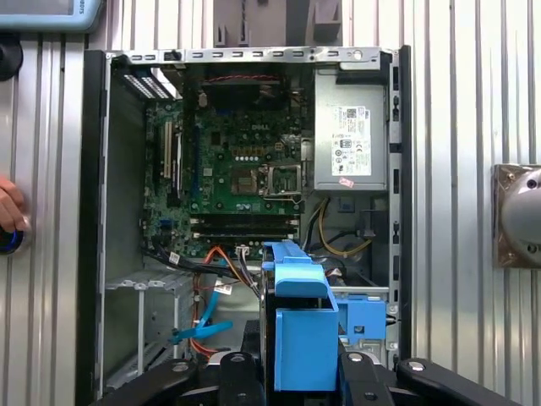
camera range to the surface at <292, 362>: 10.9 cm
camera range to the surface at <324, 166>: 37.1 cm
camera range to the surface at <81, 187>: 36.6 cm
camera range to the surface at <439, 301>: 51.6 cm
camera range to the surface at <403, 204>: 35.2 cm
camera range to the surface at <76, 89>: 55.5 cm
